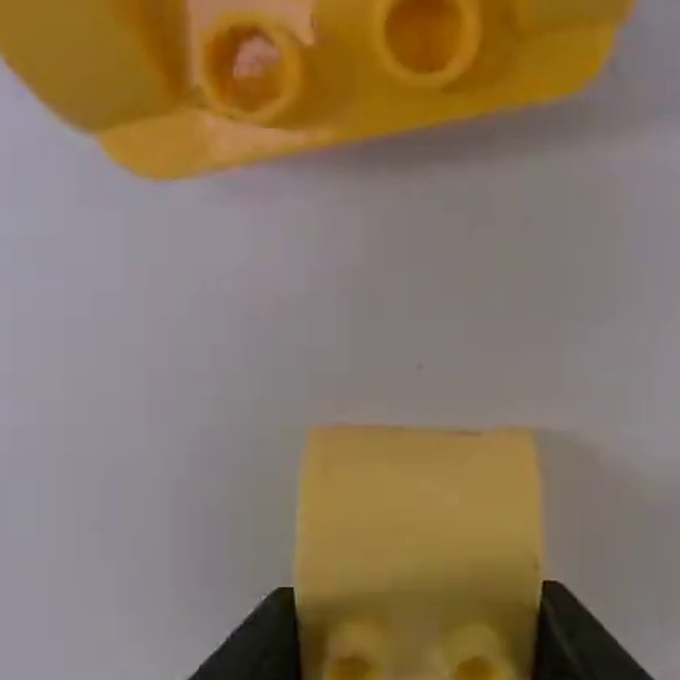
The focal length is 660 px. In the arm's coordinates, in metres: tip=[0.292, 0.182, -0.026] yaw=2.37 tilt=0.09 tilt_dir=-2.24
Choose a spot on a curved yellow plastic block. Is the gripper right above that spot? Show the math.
Curved yellow plastic block: pixel (417, 515)
Where the gripper would land: (422, 621)
Offset right in the picture ≈ 0.000 m
Offset up in the picture ≈ 0.020 m
Picture right, in the arm's axes = (cos(yaw), sin(yaw)) = (cos(2.37), sin(2.37)) = (-0.717, 0.697)
Picture up, in the arm's axes = (-sin(yaw), cos(yaw)) = (-0.697, -0.717)
Move = offset right · picture right + offset up · picture up = 0.000 · (-0.717, 0.697) + 0.020 · (-0.697, -0.717) = (-0.014, -0.014) m
Goal = tip + move = (0.292, 0.182) + (-0.014, -0.014) = (0.278, 0.168) m
Length of the move = √((-0.014)² + (-0.014)²) = 0.01980 m
Lined up (within 0.02 m)? 0.01980 < 0.02, so yes
